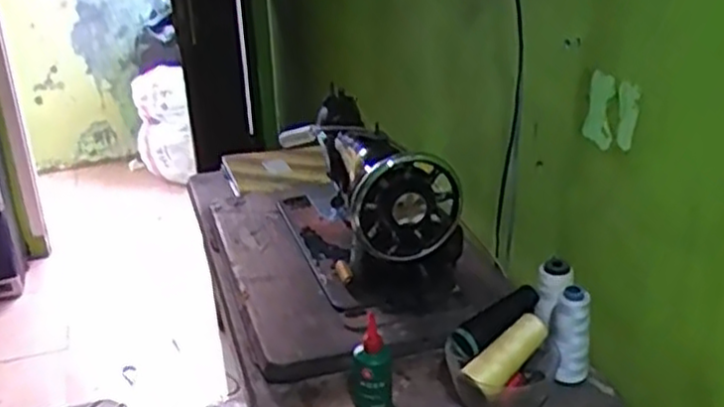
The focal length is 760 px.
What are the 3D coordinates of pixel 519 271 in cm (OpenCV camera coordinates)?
(23.0, 9.9, 110.9)

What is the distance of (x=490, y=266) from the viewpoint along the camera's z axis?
45.76 inches

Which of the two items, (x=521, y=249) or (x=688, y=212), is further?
(x=521, y=249)

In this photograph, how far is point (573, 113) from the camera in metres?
0.961

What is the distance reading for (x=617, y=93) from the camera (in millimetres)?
859

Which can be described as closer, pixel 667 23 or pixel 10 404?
pixel 667 23

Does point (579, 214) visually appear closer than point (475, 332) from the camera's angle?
No

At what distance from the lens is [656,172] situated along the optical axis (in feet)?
2.708

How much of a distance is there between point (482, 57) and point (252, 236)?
0.478 metres

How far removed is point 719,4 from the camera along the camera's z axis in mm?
683

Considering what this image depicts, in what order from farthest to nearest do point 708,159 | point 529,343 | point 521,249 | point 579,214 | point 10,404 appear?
point 10,404
point 521,249
point 579,214
point 529,343
point 708,159

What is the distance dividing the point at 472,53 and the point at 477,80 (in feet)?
0.155

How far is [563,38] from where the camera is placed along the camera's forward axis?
94.4 centimetres

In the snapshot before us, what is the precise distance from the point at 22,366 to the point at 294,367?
1821 mm

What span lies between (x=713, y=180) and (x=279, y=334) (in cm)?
53.5

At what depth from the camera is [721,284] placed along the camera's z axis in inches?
29.26

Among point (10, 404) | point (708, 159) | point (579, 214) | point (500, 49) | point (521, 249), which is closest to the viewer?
point (708, 159)

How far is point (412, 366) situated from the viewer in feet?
3.008

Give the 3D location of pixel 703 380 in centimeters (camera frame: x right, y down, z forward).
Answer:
(35.3, 18.3, 78.3)

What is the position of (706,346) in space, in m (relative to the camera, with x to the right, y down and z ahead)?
(0.351, 0.146, 0.772)

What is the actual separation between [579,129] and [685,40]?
21.9cm

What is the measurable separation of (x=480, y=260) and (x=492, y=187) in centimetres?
13.1

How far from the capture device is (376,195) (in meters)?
0.924
